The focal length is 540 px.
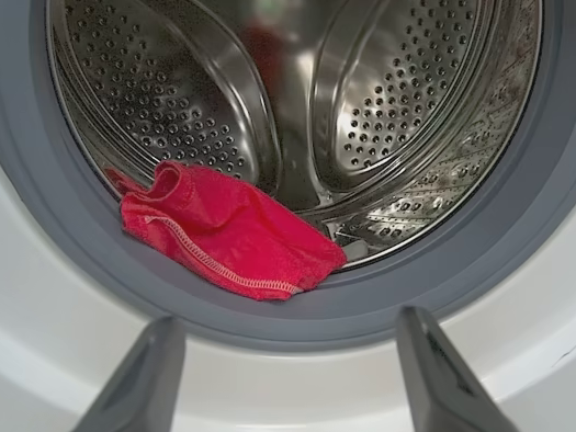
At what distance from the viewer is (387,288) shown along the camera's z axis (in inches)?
13.99

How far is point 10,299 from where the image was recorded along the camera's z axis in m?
0.299

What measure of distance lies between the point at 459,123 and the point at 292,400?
398 mm

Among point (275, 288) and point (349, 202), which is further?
point (349, 202)

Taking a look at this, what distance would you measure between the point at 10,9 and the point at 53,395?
21.5 cm

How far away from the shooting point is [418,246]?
0.376m

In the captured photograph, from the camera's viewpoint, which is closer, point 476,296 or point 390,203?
point 476,296

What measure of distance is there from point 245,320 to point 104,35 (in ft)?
1.247

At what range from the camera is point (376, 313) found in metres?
0.337

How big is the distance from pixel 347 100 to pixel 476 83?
14.6cm

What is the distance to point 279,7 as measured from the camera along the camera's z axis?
0.543 metres

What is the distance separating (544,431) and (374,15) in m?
0.417

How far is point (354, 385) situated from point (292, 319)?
7.2 cm

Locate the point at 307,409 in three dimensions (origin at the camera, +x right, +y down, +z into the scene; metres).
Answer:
(0.013, 0.135, 0.368)

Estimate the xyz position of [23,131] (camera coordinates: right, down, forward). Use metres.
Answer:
(-0.125, -0.040, 0.257)

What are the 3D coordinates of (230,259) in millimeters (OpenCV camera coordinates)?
(-39, 30, 363)

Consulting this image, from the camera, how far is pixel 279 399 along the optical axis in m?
0.362

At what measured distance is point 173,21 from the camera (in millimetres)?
559

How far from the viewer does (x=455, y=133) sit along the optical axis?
24.52 inches

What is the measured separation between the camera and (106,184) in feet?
1.097

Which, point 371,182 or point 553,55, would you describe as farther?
point 371,182
